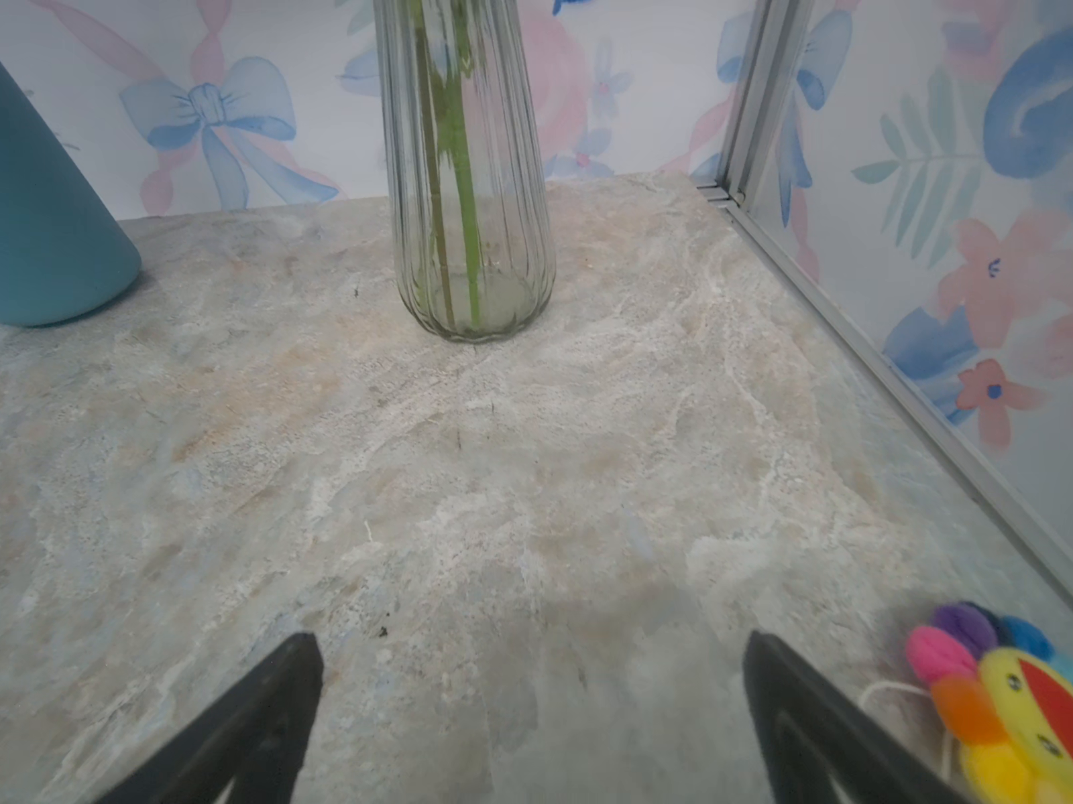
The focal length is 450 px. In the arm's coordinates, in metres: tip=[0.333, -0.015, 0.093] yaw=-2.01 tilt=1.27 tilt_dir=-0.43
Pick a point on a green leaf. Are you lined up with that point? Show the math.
Green leaf: pixel (922, 177)
Where the gripper would land, going straight down: (534, 751)
Gap right in the picture ~ 0.266 m
Gap up in the picture ~ 0.278 m
Picture right, in the arm's axes = (cos(yaw), sin(yaw)) = (cos(-2.01), sin(-2.01)) = (-0.425, -0.905)
Picture up, in the arm's axes = (-sin(yaw), cos(yaw)) = (0.905, -0.425)
Move = gap right * picture right + gap up * picture up = 0.266 * (-0.425, -0.905) + 0.278 * (0.905, -0.425) = (0.139, -0.359) m
New position = tip + move = (0.333, -0.015) + (0.139, -0.359) = (0.472, -0.374) m
Length of the move = sqrt(0.139**2 + (-0.359)**2) = 0.385 m
Lined up (within 0.02 m)? 0.385 >= 0.02, so no
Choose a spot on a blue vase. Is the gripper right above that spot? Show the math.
Blue vase: pixel (27, 244)
Where the gripper would land, going straight down: (534, 751)
Gap right in the picture ~ -0.315 m
Gap up in the picture ~ 0.241 m
Picture right, in the arm's axes = (cos(yaw), sin(yaw)) = (cos(-2.01), sin(-2.01)) = (-0.425, -0.905)
Picture up, in the arm's axes = (-sin(yaw), cos(yaw)) = (0.905, -0.425)
Move = gap right * picture right + gap up * picture up = -0.315 * (-0.425, -0.905) + 0.241 * (0.905, -0.425) = (0.352, 0.183) m
New position = tip + move = (0.333, -0.015) + (0.352, 0.183) = (0.685, 0.168) m
Length of the move = sqrt(0.352**2 + 0.183**2) = 0.397 m
Lined up (within 0.02 m)? 0.397 >= 0.02, so no
